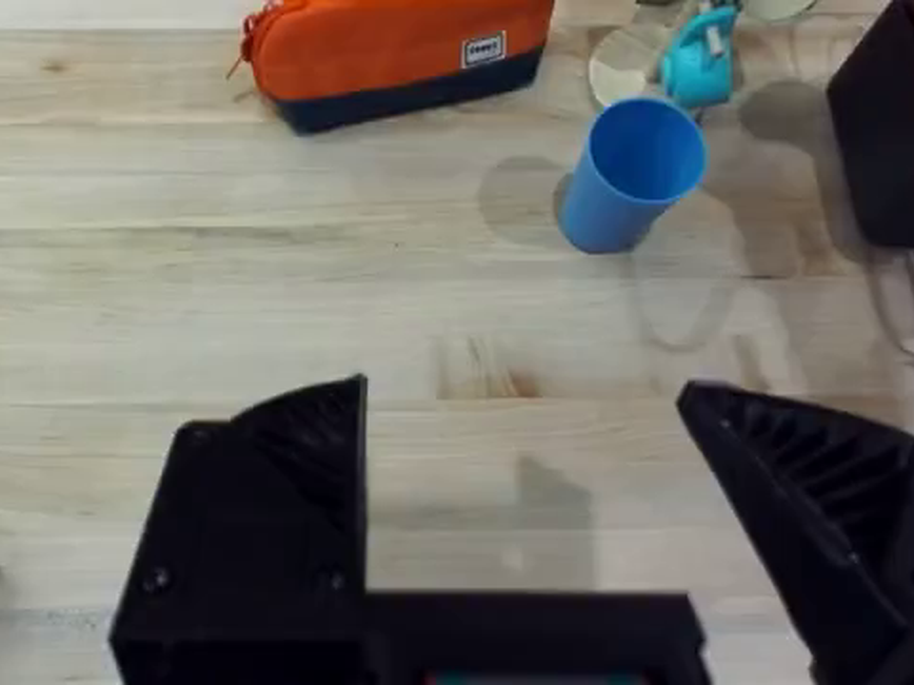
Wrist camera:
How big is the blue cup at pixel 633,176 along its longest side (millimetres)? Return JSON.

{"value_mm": 115}

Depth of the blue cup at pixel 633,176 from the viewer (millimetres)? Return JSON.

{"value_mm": 506}

